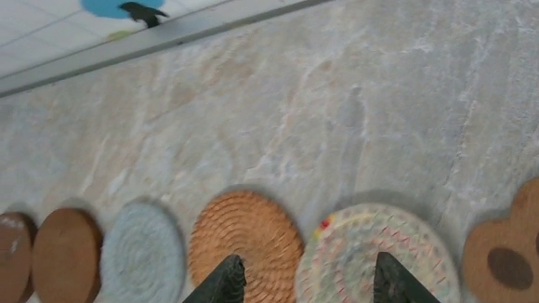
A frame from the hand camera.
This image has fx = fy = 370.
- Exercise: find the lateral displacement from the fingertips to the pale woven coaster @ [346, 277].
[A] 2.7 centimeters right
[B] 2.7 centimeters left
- A
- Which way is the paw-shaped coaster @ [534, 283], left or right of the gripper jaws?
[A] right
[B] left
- A
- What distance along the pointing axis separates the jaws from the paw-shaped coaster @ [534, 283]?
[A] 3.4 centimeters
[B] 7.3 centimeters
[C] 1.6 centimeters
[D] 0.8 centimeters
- B
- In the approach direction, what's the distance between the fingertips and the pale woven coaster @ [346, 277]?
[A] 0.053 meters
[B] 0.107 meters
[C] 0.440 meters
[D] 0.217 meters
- B
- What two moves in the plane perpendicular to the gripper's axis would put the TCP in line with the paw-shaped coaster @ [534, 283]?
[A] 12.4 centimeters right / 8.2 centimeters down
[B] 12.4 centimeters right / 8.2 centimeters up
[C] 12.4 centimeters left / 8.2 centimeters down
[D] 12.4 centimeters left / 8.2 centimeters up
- A
